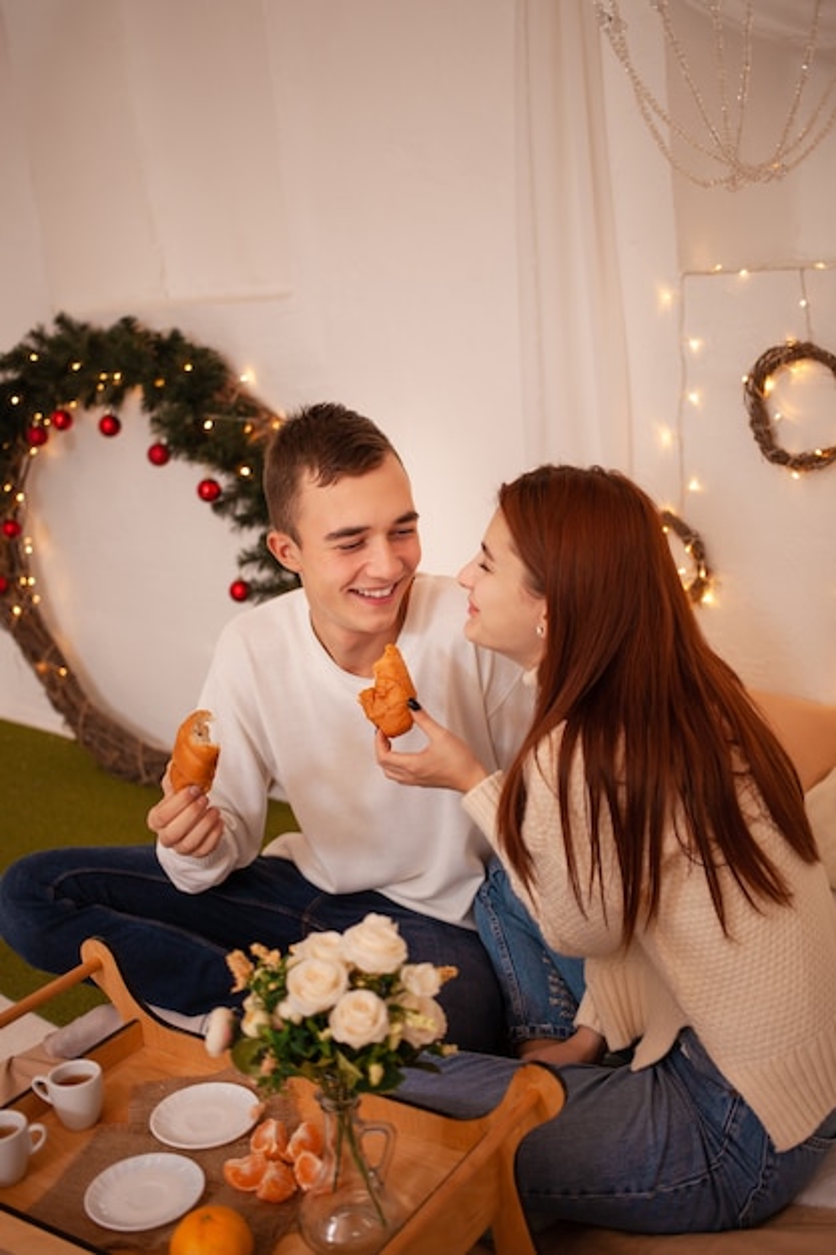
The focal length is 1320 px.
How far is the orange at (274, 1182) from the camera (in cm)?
177.4
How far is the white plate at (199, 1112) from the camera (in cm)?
196.5
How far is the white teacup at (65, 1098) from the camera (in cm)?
196.2
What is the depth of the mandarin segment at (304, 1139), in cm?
180.8
